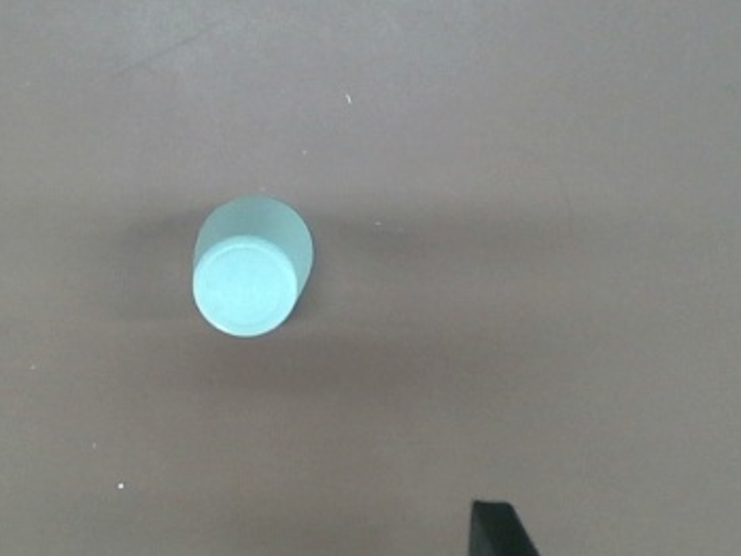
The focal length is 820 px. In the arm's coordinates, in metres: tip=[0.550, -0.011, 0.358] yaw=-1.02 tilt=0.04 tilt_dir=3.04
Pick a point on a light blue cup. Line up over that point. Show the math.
Light blue cup: pixel (253, 249)
Going straight down, the gripper lands at: (276, 257)
Error right in the picture ~ -0.012 m
Error up in the picture ~ 0.005 m
Picture right, in the arm's axes = (cos(yaw), sin(yaw)) = (cos(-1.02), sin(-1.02)) = (0.523, -0.852)
Picture up, in the arm's axes = (-sin(yaw), cos(yaw)) = (0.852, 0.523)
Move = error right * picture right + error up * picture up = -0.012 * (0.523, -0.852) + 0.005 * (0.852, 0.523) = (-0.002, 0.013) m
New position = tip + move = (0.550, -0.011) + (-0.002, 0.013) = (0.548, 0.002) m
Distance to move = sqrt((-0.002)**2 + 0.013**2) = 0.013 m
Lined up before the move (within 0.02 m)? 0.013 < 0.02, so yes
